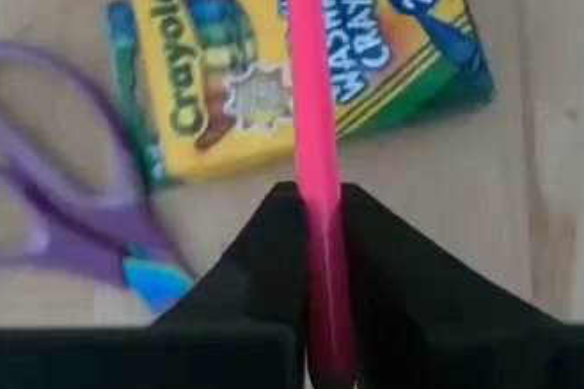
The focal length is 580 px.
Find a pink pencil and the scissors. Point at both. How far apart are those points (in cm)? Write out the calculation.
Pink pencil: at (318, 171), depth ≈ 9.8 cm
Scissors: at (96, 233), depth ≈ 18.8 cm
Difference across the image ≈ 7.1 cm
Depth difference = 18.8 − 9.8 = 9.0 cm
Total distance = √(difference across the image² + depth difference²) = √(7.1² + 9.0²) = 11.5 cm
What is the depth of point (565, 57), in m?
0.184
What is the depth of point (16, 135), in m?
0.198
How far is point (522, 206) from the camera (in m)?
0.177
